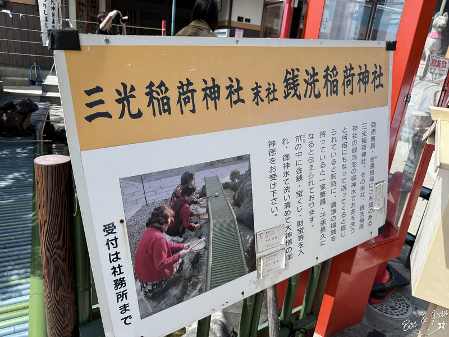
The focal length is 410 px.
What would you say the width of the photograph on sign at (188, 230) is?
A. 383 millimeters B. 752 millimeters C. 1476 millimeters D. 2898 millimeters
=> A
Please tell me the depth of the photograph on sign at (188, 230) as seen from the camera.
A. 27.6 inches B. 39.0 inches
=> B
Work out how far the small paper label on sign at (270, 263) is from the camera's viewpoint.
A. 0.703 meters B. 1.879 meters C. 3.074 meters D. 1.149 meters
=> D
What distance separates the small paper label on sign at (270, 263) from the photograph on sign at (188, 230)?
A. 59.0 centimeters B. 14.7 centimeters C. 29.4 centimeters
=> C
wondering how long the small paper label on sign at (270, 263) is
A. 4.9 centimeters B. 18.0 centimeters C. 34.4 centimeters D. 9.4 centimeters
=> D
